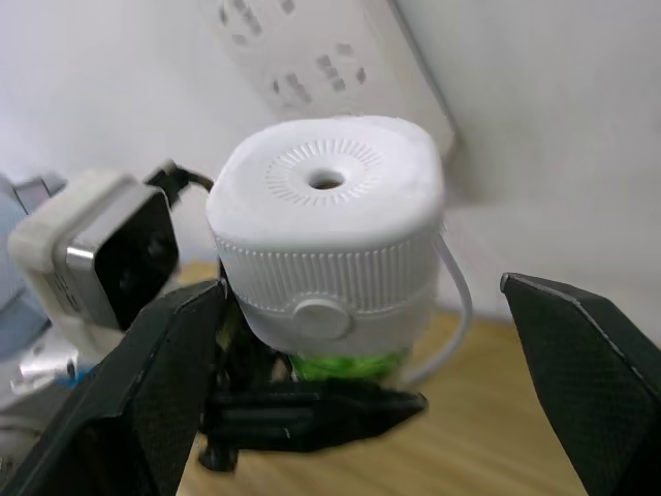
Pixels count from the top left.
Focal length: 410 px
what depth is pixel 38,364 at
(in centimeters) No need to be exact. 20cm
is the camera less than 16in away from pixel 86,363 Yes
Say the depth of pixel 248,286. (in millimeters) 95mm
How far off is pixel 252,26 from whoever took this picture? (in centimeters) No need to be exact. 22cm
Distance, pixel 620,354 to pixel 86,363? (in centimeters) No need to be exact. 20cm
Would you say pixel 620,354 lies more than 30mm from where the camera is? Yes
